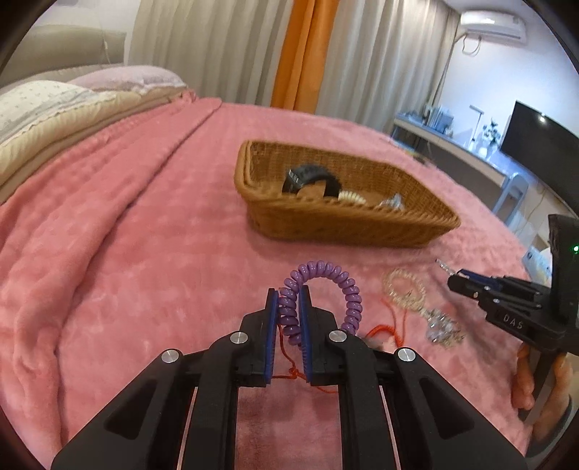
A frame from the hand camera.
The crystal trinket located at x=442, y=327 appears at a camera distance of 16 cm.
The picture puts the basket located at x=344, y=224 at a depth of 21 cm.
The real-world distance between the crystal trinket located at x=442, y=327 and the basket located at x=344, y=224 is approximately 14 cm.
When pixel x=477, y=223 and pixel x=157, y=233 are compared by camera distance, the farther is pixel x=477, y=223.
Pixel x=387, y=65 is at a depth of 150 cm.
